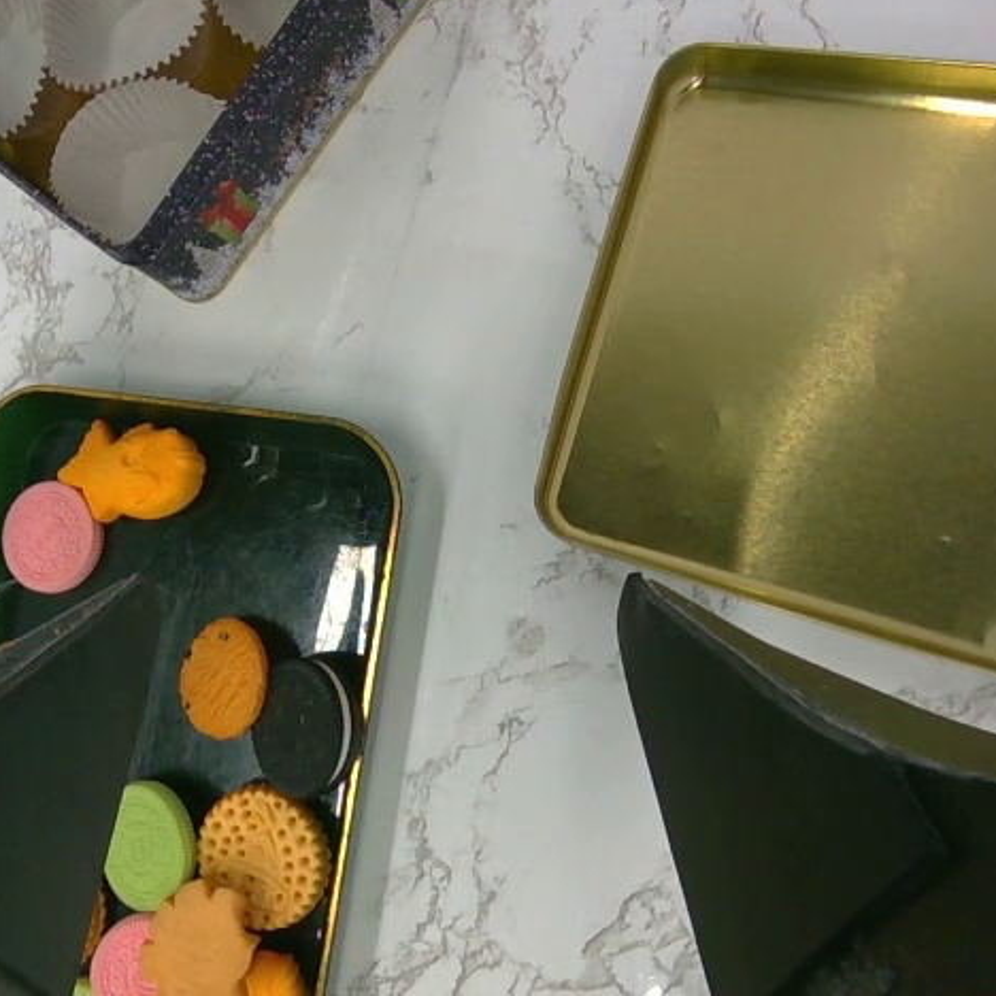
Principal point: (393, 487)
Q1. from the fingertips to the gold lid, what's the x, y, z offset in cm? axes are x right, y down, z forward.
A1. (14.4, -6.8, 11.1)

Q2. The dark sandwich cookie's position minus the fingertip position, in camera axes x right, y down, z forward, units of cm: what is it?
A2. (-2.8, 5.7, 12.4)

